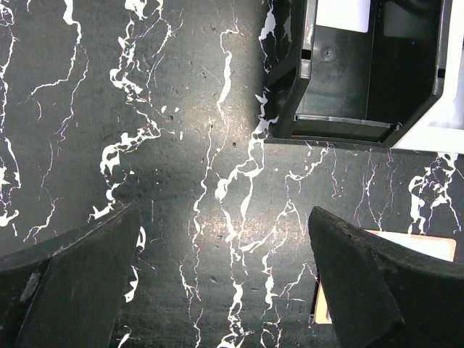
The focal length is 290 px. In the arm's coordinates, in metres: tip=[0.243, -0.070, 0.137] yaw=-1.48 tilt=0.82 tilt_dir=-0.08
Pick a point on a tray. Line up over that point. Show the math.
Tray: pixel (341, 72)
Where the gripper would land: (201, 187)
Gap right in the image ≈ 0.139 m
Gap up in the image ≈ 0.115 m
Image right, in the arm's axes = (cos(yaw), sin(yaw)) = (cos(-1.48), sin(-1.48)) = (0.091, -0.996)
Image up, in the arm's axes = (-sin(yaw), cos(yaw)) = (0.996, 0.091)
Move = gap right × image right + gap up × image up = 0.139 × (0.091, -0.996) + 0.115 × (0.996, 0.091) = (0.127, -0.128) m
New position = tip + move = (0.243, -0.070) + (0.127, -0.128) = (0.370, -0.198) m
Distance to move = √(0.127² + (-0.128)²) = 0.180 m
Lined up already (within 0.02 m)? 0.180 ≥ 0.02, so no
